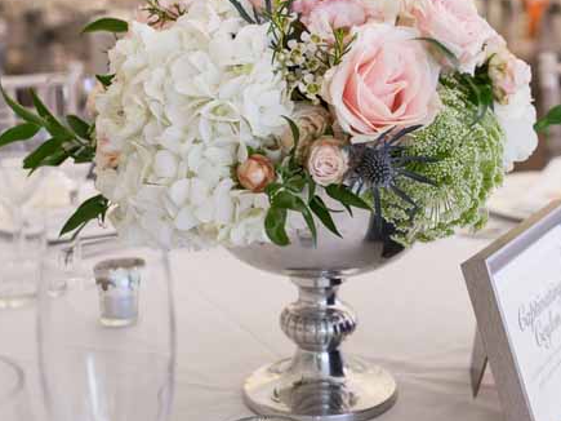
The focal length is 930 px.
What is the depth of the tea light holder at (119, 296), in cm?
62.9
